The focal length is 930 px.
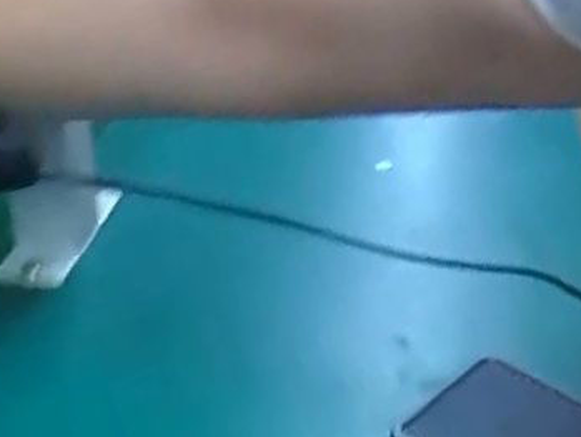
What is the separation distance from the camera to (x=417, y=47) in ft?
1.12

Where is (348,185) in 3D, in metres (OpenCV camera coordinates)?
(0.040, -0.022, 0.631)

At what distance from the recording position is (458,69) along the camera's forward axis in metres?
0.34

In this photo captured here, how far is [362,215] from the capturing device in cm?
63.8

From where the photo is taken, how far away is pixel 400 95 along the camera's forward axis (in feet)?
1.14

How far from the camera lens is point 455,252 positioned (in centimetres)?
65.4

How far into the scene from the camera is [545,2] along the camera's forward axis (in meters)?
0.29

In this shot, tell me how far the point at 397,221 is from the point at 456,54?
315 millimetres

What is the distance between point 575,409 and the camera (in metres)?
0.42

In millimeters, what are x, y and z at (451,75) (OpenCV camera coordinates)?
(59, -52, 341)

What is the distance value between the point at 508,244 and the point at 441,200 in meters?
0.06

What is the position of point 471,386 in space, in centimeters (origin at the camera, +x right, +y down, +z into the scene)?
(8.6, 7.9, 43.9)

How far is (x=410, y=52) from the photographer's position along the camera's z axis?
0.34 m

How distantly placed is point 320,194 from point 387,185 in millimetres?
49

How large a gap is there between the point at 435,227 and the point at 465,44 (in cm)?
32.9

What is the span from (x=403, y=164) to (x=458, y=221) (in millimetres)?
58

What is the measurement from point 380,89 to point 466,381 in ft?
0.54

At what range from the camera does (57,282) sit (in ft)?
1.70
